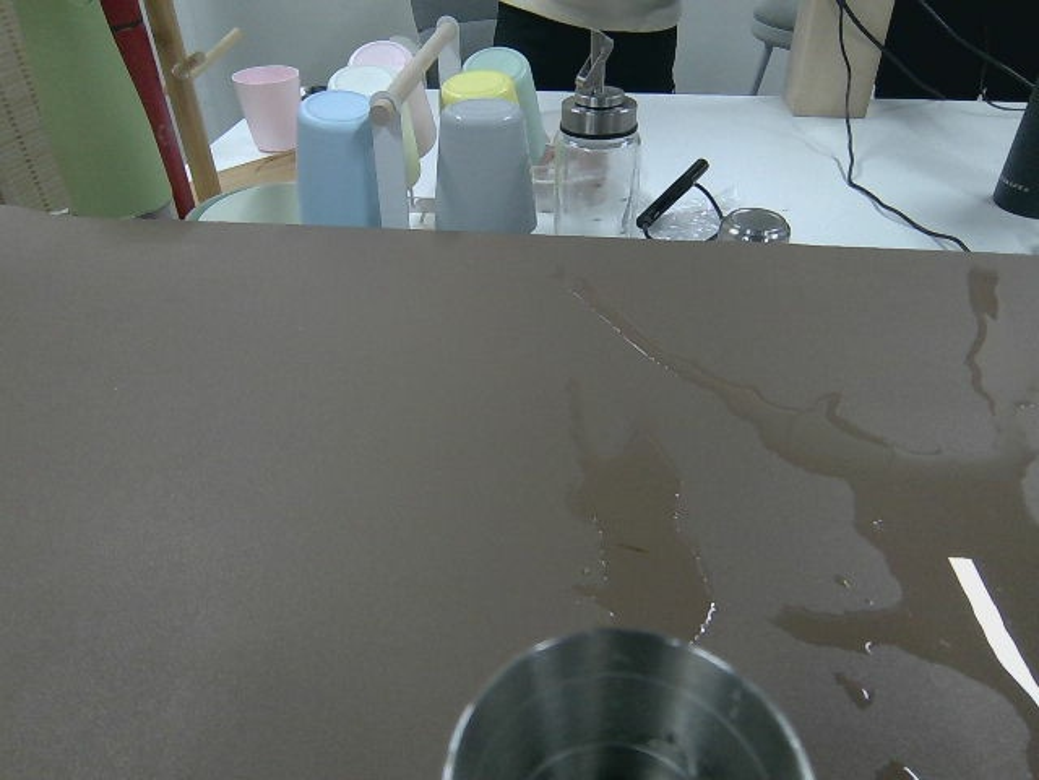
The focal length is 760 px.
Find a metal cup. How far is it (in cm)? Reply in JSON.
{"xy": [604, 702], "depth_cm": 11.9}
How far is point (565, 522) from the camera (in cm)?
28.6
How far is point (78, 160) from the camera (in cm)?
51.9
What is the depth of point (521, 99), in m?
0.59
